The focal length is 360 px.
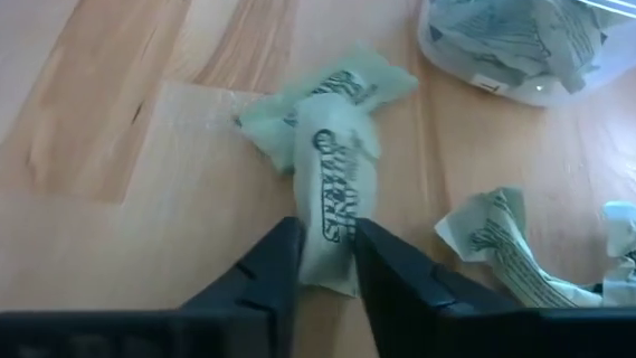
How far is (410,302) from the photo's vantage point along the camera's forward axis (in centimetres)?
7.1

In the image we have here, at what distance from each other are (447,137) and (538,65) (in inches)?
1.45

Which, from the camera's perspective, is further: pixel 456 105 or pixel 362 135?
pixel 456 105

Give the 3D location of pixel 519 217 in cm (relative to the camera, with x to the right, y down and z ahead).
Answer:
(5.2, 1.0, 9.7)

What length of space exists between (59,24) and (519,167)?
0.164 metres

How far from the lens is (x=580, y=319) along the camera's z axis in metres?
0.037

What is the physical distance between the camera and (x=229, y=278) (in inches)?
2.67

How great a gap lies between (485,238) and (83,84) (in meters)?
0.128

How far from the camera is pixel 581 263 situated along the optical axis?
0.113 metres

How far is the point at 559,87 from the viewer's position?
0.413ft

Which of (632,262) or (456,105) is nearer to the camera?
(632,262)

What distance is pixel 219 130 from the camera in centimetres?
11.2

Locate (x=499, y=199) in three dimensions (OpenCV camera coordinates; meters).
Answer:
(0.047, 0.005, 0.097)

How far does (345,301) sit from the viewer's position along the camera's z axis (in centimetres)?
9.4

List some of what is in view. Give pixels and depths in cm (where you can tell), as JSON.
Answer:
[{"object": "clear bin", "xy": [535, 38]}, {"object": "pale green sachet", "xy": [329, 205], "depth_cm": 9.6}, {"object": "wooden counter", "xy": [91, 100], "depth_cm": 11.0}, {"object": "loose crumpled sachet", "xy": [503, 251], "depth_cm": 9.4}]

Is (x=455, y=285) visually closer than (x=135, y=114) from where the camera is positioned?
Yes

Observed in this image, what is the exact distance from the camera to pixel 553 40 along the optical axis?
0.114 metres

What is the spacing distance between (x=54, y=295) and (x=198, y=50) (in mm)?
86
